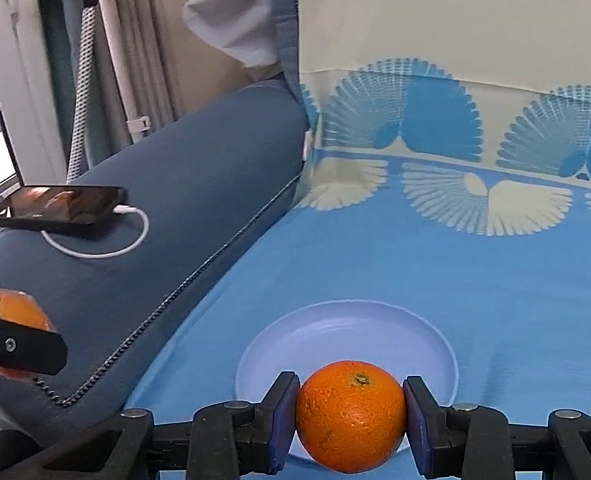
Query: Can you tell how far pixel (323, 151) is from the camera?
Result: ~0.797 meters
Query: Need depth of pixel (512, 111) from the camera.
Result: ~0.660 meters
Query: which one closer to camera, pixel (488, 346) or pixel (268, 304)?
Result: pixel (488, 346)
Query: distance from camera to pixel (306, 163)?
Result: ~0.791 meters
Query: What's the depth of pixel (484, 34) in this frame?
Result: ~0.637 meters
Query: Pixel (58, 402) — depth?
Result: ~0.354 meters
